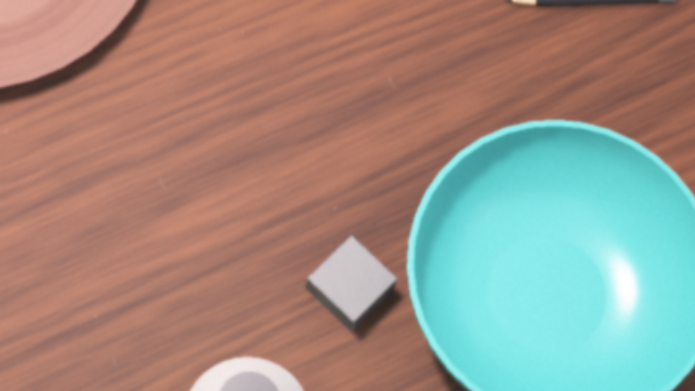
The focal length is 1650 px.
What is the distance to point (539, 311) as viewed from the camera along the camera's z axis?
947mm

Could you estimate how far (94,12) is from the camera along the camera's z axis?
0.97m

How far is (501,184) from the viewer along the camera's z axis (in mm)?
953

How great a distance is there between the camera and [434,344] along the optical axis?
2.891 ft

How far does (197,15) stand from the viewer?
99.4cm

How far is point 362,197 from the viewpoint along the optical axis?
965mm

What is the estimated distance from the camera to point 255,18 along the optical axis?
1.00 metres

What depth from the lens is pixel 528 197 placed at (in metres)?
0.96

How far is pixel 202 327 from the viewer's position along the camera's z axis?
0.93m
